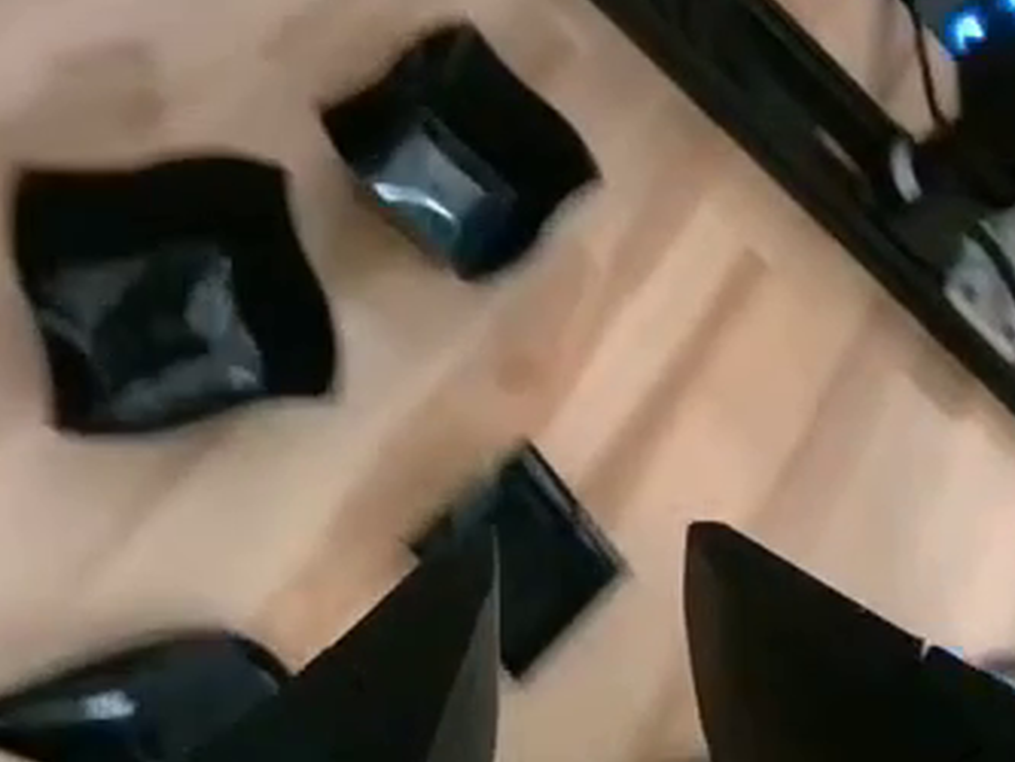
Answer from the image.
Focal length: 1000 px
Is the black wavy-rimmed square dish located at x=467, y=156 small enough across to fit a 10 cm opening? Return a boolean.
true
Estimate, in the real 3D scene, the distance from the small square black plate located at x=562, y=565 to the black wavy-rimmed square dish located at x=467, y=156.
Around 15.3 cm.
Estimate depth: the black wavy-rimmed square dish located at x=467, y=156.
Maybe 36.7 cm.
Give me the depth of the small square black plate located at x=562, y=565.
Around 35.0 cm.
